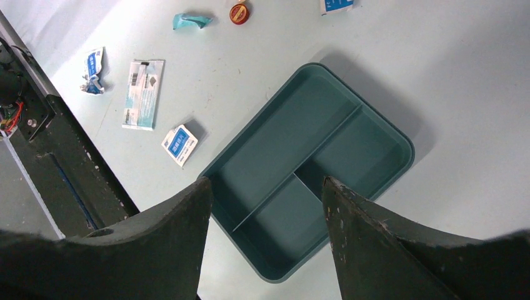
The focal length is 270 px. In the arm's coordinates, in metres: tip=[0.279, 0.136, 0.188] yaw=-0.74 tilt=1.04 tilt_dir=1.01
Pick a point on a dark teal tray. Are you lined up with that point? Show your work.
Dark teal tray: at (317, 134)
Where the gripper would land if it went straight down: (308, 183)
Gap right in the image: about 0.010 m
Gap up in the image: about 0.058 m
Image right, in the arm's axes = (cos(yaw), sin(yaw)) = (cos(-0.74), sin(-0.74)) = (0.738, -0.674)
Image up, in the arm's axes = (-sin(yaw), cos(yaw)) = (0.674, 0.738)
Move = gap right * image right + gap up * image up = 0.010 * (0.738, -0.674) + 0.058 * (0.674, 0.738) = (0.046, 0.036) m
Goal = tip + move = (0.279, 0.136) + (0.046, 0.036) = (0.325, 0.172) m
Length of the move = sqrt(0.046^2 + 0.036^2) = 0.058 m
Lined up (within 0.02 m)? 0.058 >= 0.02, so no
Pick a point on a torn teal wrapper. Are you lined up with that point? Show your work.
Torn teal wrapper: at (184, 20)
Where the gripper would land if it went straight down: (308, 183)
Gap right in the image: about -0.167 m
Gap up in the image: about 0.227 m
Image right, in the arm's axes = (cos(yaw), sin(yaw)) = (cos(-0.74), sin(-0.74)) = (0.738, -0.674)
Image up, in the arm's axes = (-sin(yaw), cos(yaw)) = (0.674, 0.738)
Move = gap right * image right + gap up * image up = -0.167 * (0.738, -0.674) + 0.227 * (0.674, 0.738) = (0.030, 0.280) m
Goal = tip + move = (0.279, 0.136) + (0.030, 0.280) = (0.309, 0.416) m
Length of the move = sqrt(0.030^2 + 0.280^2) = 0.282 m
Lined up (within 0.02 m)? 0.282 >= 0.02, so no
